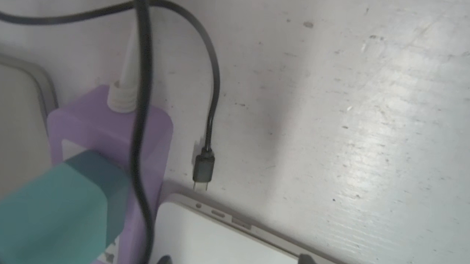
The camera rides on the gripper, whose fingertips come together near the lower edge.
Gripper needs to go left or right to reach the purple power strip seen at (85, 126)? Left
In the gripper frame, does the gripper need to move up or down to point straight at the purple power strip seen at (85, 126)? Up
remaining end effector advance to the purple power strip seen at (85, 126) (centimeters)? 3 cm
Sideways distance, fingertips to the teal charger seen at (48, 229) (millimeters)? Left: 57 mm
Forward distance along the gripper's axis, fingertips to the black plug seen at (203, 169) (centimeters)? 4 cm
